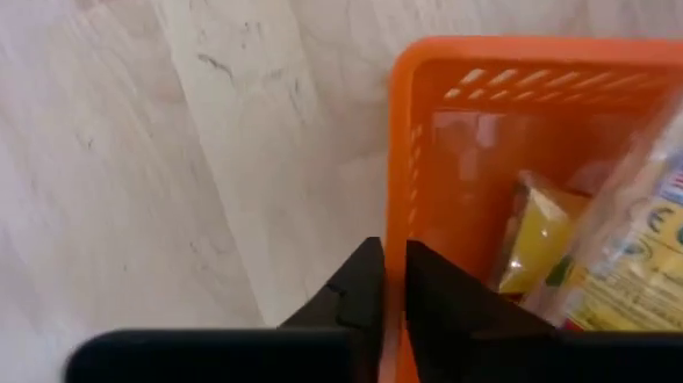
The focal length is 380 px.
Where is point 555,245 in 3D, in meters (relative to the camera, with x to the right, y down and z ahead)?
(0.065, 0.016, 0.112)

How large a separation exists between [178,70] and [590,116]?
0.470ft

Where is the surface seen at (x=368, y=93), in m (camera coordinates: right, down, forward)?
(0.010, -0.034, 0.131)

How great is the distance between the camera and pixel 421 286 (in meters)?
0.078

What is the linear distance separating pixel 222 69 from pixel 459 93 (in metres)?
0.082

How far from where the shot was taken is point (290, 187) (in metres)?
0.142

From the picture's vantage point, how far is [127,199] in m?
0.151

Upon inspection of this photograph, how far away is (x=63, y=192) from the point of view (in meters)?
0.153

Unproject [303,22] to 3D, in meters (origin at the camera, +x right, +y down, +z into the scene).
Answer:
(-0.013, -0.057, 0.127)

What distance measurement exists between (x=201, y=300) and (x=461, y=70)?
0.135 meters

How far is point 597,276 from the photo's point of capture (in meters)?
0.084

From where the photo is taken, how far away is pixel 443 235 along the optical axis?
139mm

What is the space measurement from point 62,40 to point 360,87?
110 millimetres

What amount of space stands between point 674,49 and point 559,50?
0.84 inches

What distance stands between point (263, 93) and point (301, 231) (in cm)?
5.3

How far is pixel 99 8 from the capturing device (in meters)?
0.134

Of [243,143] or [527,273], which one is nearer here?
[527,273]

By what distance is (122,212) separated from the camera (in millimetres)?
152

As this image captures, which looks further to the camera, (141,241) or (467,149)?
(141,241)

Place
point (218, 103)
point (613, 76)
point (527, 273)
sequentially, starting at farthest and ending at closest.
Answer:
1. point (218, 103)
2. point (527, 273)
3. point (613, 76)

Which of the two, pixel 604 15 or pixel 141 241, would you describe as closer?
pixel 604 15

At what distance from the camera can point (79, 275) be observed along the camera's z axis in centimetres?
16.2

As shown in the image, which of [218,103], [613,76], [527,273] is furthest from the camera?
[218,103]
